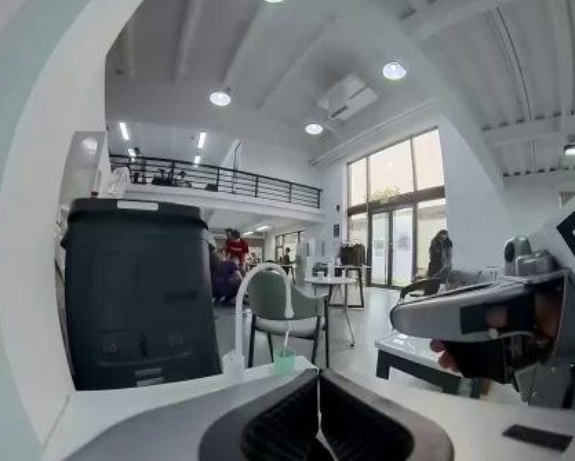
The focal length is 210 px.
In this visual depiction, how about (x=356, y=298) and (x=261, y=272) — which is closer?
(x=261, y=272)

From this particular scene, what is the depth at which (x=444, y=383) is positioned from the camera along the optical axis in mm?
481

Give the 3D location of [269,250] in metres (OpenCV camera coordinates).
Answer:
(-0.628, 0.683, 7.191)

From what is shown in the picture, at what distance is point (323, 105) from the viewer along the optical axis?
5.290 meters

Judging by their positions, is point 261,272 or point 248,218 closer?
point 261,272

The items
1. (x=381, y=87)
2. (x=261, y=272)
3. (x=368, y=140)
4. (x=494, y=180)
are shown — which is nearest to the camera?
(x=261, y=272)

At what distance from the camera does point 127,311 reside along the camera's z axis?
1.872 ft

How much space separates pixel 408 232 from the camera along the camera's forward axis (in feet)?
15.507

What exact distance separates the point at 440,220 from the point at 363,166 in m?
3.014

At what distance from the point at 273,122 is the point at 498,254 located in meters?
6.627

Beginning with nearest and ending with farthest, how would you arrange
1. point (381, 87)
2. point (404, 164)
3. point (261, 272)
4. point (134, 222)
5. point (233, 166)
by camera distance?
point (134, 222)
point (261, 272)
point (381, 87)
point (404, 164)
point (233, 166)

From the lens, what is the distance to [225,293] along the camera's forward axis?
11.724 ft

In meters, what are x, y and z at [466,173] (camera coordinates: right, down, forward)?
(3.480, -1.293, 3.268)

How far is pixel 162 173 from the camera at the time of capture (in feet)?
17.515

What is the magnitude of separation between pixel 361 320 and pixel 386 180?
4.291 meters

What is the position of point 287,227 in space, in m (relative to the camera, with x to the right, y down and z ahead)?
(-0.006, -0.128, 7.476)

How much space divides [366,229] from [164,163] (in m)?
6.057

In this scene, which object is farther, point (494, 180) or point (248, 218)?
point (248, 218)

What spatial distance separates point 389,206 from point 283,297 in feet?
17.138

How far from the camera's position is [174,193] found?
535.3 cm

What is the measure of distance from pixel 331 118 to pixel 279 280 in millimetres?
5609

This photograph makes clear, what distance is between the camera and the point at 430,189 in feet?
14.027

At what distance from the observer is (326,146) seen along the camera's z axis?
22.068 feet
